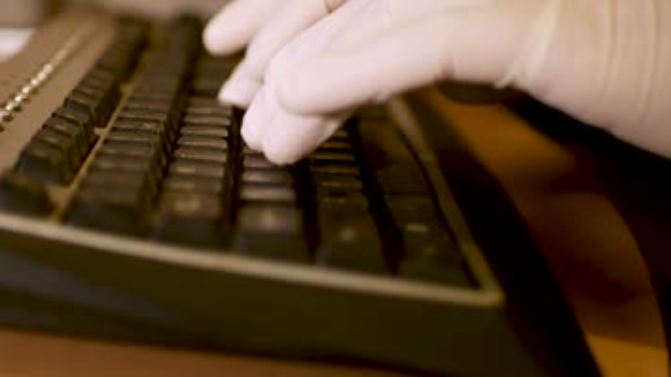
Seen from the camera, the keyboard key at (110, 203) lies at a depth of 346 millimetres.
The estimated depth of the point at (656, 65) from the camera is 388 millimetres.
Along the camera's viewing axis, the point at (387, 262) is 348 millimetres out.
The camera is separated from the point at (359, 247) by 345 millimetres.
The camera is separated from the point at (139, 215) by 348 millimetres.
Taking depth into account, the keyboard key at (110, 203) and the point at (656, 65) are 142 millimetres apart.
